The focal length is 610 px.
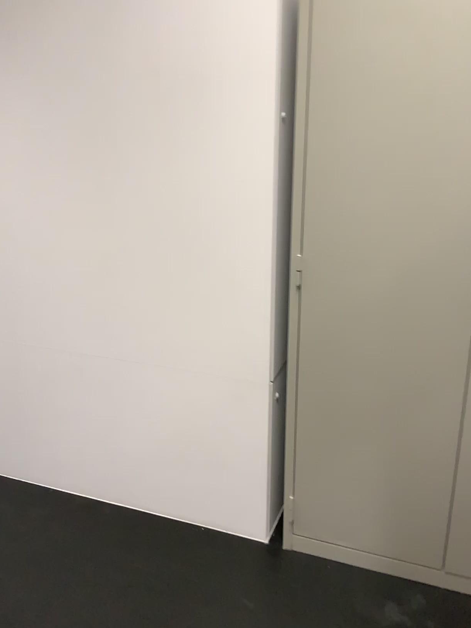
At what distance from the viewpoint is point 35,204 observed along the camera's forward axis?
6.56ft

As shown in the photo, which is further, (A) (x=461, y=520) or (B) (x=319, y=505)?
(B) (x=319, y=505)

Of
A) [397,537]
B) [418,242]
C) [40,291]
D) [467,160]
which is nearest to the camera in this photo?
[467,160]

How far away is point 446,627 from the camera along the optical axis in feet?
5.73

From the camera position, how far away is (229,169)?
1731mm

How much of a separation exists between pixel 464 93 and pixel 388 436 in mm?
959

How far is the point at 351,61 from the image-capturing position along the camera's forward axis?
4.95 feet

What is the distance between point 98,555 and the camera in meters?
2.02

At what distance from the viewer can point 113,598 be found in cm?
185

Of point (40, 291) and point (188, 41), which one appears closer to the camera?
point (188, 41)

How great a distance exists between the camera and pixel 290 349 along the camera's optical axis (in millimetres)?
1825

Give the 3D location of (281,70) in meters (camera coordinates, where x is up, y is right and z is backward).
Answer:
(0.64, 0.12, -1.59)

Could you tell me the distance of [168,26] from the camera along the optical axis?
165 cm

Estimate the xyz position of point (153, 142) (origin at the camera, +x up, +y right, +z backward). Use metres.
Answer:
(0.50, -0.24, -1.78)

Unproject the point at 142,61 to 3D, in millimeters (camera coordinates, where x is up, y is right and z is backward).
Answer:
(713, -264, -1711)

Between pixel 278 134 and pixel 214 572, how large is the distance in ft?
4.40

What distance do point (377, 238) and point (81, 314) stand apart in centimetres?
102

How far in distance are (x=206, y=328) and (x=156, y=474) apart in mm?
602

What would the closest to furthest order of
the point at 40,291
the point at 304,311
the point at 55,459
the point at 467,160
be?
1. the point at 467,160
2. the point at 304,311
3. the point at 40,291
4. the point at 55,459

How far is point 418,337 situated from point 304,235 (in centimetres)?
42

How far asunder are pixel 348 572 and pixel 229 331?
0.84 m

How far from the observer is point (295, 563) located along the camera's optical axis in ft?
6.50

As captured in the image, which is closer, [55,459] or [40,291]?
[40,291]
